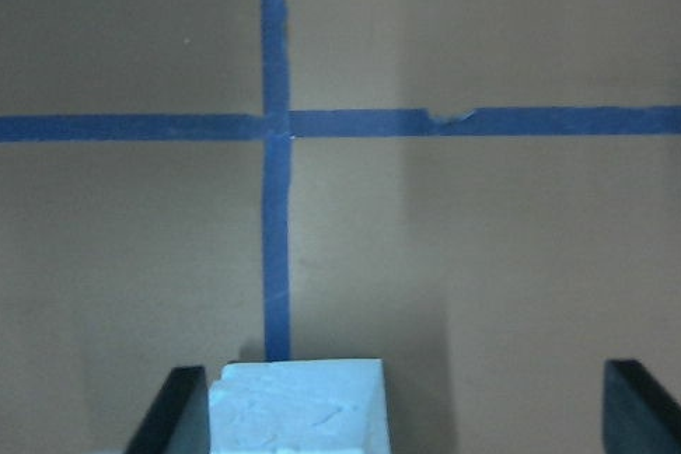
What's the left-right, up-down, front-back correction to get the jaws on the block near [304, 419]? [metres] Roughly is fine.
The block near [304, 419] is 0.03 m to the left, 0.04 m down and 0.04 m forward.
